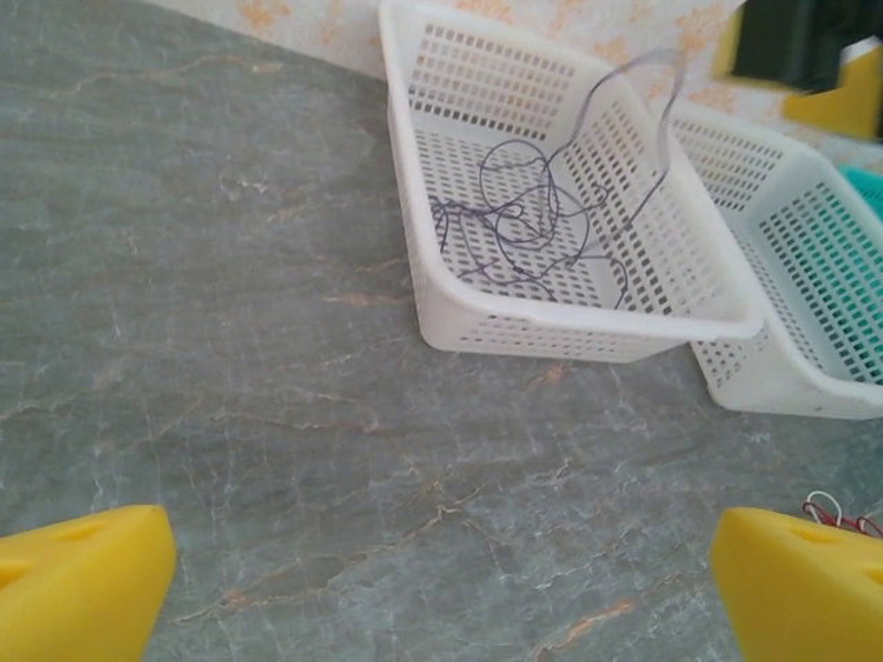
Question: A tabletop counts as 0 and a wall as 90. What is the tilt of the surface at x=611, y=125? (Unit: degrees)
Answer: 77 deg

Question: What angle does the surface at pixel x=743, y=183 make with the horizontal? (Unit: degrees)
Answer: 75 deg

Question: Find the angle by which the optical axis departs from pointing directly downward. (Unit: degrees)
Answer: 41 deg

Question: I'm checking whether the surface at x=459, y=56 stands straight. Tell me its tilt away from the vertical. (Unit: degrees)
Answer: 13 deg

